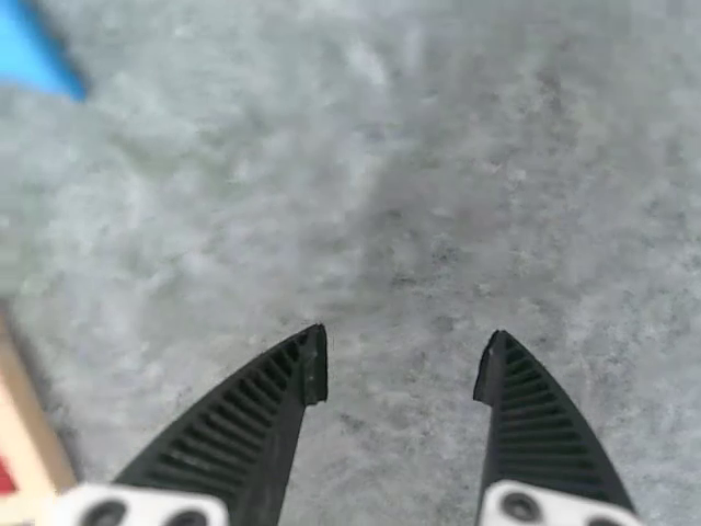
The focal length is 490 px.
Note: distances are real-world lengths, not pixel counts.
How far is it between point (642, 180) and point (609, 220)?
0.044ft

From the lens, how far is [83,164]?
0.430 feet

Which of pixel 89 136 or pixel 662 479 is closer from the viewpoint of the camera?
pixel 89 136

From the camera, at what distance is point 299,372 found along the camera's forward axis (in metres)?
0.112

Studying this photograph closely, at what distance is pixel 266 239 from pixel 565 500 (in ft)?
0.306

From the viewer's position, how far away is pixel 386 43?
0.126 meters

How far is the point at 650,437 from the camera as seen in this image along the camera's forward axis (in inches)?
5.87

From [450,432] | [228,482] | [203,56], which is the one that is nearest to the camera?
[228,482]

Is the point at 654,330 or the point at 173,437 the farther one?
the point at 654,330

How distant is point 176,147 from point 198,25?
0.031 metres

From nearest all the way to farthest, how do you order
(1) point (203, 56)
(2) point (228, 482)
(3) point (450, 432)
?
(2) point (228, 482)
(1) point (203, 56)
(3) point (450, 432)

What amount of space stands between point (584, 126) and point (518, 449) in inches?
3.44

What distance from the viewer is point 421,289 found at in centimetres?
13.9

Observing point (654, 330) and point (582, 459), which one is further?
point (654, 330)

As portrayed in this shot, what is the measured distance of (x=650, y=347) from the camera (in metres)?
0.143

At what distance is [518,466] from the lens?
8.4 cm

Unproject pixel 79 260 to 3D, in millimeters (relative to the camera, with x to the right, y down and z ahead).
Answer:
(-77, -1, 136)

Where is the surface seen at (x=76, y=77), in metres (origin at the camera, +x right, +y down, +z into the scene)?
(-0.072, -0.047, 0.126)

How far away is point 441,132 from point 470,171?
0.51 inches

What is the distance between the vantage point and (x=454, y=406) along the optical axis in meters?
0.146

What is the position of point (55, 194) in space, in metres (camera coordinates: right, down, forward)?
(-0.082, -0.018, 0.133)

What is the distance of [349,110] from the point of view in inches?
5.08

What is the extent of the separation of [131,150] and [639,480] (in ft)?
0.577
